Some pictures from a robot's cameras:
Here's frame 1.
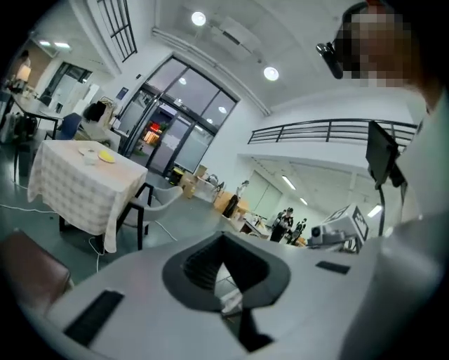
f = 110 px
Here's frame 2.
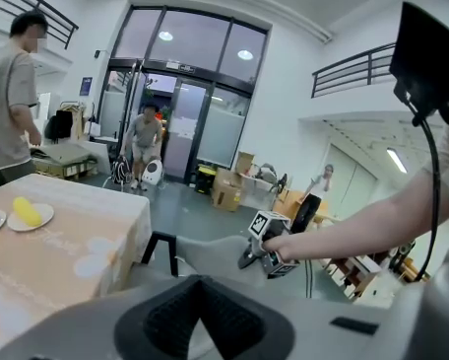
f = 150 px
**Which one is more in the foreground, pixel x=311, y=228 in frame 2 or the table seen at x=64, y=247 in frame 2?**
The table seen at x=64, y=247 in frame 2.

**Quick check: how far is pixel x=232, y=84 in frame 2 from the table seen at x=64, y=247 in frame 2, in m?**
Roughly 3.85 m in a straight line.

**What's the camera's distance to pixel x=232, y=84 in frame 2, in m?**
The depth is 3.21 m.

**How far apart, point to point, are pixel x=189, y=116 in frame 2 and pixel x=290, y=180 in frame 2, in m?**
Around 2.59 m.

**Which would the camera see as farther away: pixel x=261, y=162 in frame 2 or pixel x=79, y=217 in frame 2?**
Pixel x=261, y=162 in frame 2.

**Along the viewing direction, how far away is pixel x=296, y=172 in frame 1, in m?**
3.36 m.

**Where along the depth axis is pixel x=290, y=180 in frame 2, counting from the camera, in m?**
3.10 m from the camera.

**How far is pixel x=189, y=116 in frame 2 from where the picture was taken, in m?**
The depth is 3.29 m.

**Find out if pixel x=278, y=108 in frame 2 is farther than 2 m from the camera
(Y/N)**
Y.

